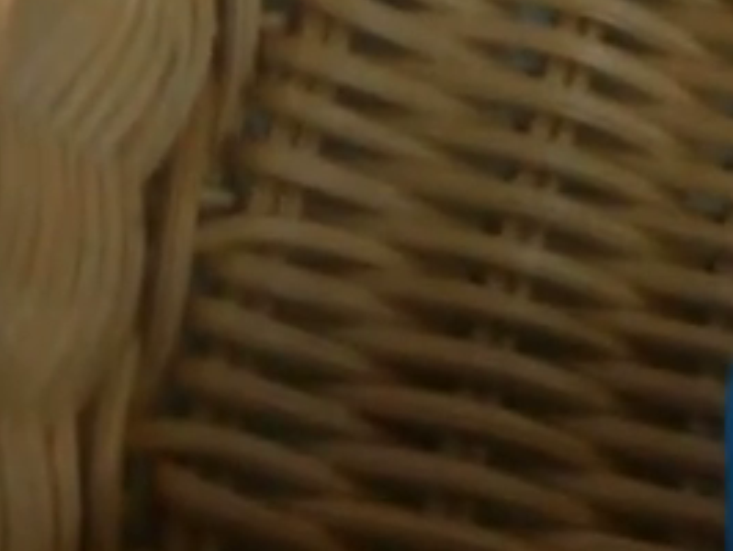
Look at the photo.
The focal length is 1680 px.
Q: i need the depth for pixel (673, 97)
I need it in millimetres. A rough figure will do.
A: 166 millimeters
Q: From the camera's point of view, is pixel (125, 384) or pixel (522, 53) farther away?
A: pixel (522, 53)
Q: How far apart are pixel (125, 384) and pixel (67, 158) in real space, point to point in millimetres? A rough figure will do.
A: 29 millimeters
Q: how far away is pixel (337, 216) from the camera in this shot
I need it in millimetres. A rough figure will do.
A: 156 millimeters
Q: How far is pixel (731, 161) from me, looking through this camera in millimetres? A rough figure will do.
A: 169 millimeters
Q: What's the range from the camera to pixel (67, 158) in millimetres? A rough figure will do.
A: 118 millimeters
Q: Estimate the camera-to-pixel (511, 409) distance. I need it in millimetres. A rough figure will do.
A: 158 millimeters
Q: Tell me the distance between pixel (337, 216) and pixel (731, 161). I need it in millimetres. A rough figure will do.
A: 42 millimeters
